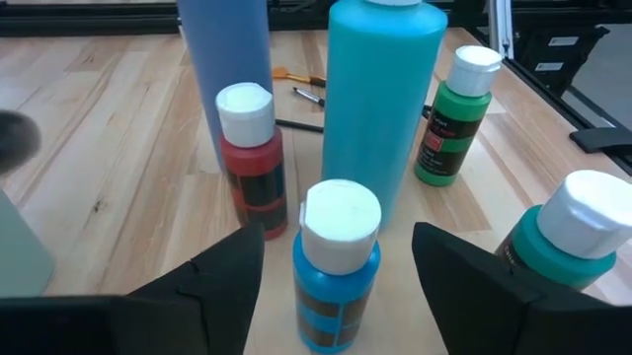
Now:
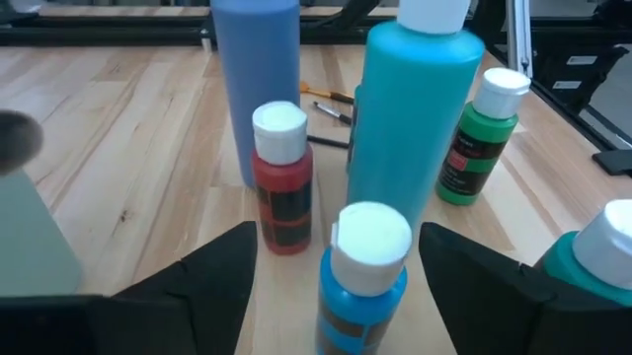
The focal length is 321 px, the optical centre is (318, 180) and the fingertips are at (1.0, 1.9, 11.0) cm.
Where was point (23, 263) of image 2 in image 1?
out of view
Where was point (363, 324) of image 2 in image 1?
[338, 303]
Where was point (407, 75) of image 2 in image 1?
[369, 49]
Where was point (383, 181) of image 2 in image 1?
[356, 162]
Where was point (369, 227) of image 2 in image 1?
[338, 204]
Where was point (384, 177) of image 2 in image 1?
[357, 157]
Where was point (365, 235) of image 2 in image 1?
[334, 212]
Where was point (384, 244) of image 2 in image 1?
[353, 220]
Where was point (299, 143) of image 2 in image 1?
[266, 124]
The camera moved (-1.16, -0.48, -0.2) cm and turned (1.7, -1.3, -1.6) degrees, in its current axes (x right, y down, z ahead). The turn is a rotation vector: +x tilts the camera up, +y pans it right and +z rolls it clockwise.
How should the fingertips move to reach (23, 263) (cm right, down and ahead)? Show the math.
Same point in image 1: out of view, so can't triangulate
Estimated depth ≈ 15.3 cm
Right of the camera = (x - centre x) × depth / focal length = (23 - 318) × 15.3 / 321 = -14.1 cm
Down from the camera = (y - centre y) × depth / focal length = (263 - 180) × 15.3 / 321 = 4.0 cm
From the fingertips = (right, down, depth) - fingertips = (-14.1, 4.0, 15.3) - (1.0, 1.9, 11.0) = (-15.1, 2.1, 4.3) cm
Between the fingers? no
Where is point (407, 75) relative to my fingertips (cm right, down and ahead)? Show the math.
Same point in image 1: (369, 49)
Lens distortion: small
Without the rotation = (369, 49) rotated by (-1.7, 1.3, 1.6) degrees = (379, 61)
Shift in x = 379 - 407 = -28 px
Pixels from centre = 379 - 318 = 61 px
Depth = (focal length × move right - pixels from centre × move ahead) / shift = (321 × (-1.16) - 61 × (-0.2)) / (-28) = (-372.36 - (-12.2)) / (-28) = -360.16 / (-28) = 12.9 cm
Right of the camera = (x - centre x) × depth / focal length = (407 - 318) × 12.9 / 321 = 3.6 cm
Down from the camera = (y - centre y) × depth / focal length = (75 - 180) × 12.9 / 321 = -4.2 cm
From the fingertips = (right, down, depth) - fingertips = (3.6, -4.2, 12.9) - (1.0, 1.9, 11.0) = (2.6, -6.1, 1.9) cm
Between the fingers? no
